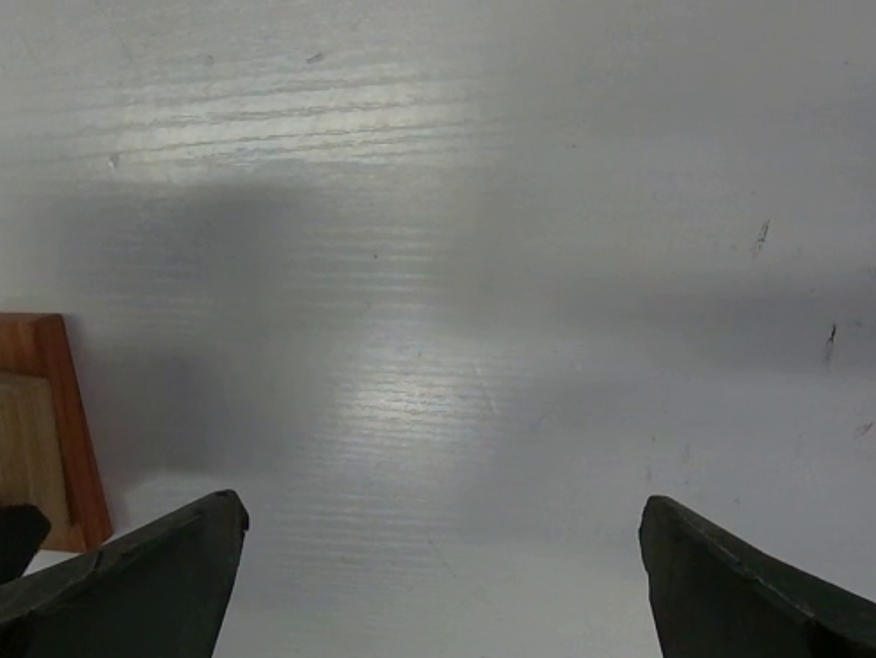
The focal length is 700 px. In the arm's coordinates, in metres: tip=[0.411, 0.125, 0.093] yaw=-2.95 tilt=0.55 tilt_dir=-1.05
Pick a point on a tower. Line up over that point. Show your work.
Tower: at (6, 445)
Where the gripper would land: (499, 394)
Gap right in the picture ≈ -0.156 m
Gap up in the picture ≈ -0.017 m
Picture right, in the arm's axes = (cos(yaw), sin(yaw)) = (cos(-2.95), sin(-2.95)) = (-0.982, -0.190)
Picture up, in the arm's axes = (-sin(yaw), cos(yaw)) = (0.190, -0.982)
Move = gap right × picture right + gap up × picture up = -0.156 × (-0.982, -0.190) + (-0.017) × (0.190, -0.982) = (0.150, 0.046) m
New position = tip + move = (0.411, 0.125) + (0.150, 0.046) = (0.561, 0.171) m
Distance to move = √(0.150² + 0.046²) = 0.157 m
Lined up already (within 0.02 m)? 0.157 ≥ 0.02, so no
